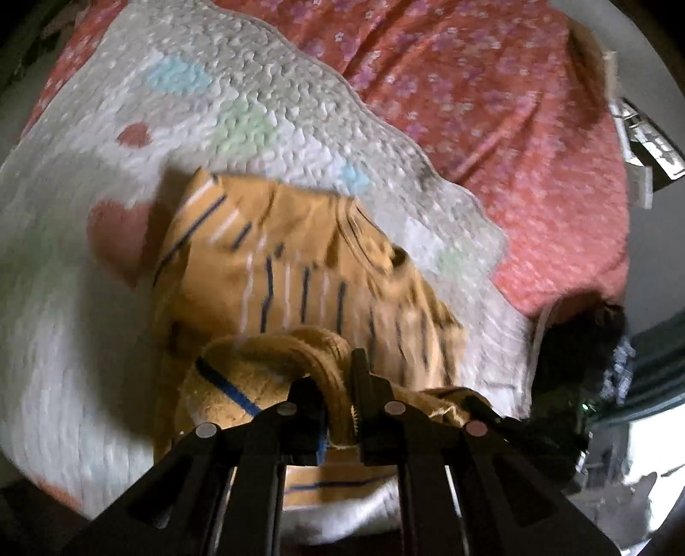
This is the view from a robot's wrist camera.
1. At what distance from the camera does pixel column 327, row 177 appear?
It's about 13.2 inches away.
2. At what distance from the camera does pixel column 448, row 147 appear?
It's about 13.3 inches away.
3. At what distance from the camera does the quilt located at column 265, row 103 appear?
It's about 10.4 inches away.
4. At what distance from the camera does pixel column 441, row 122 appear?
It's about 12.1 inches away.
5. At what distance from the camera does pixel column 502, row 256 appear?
It's about 19.4 inches away.
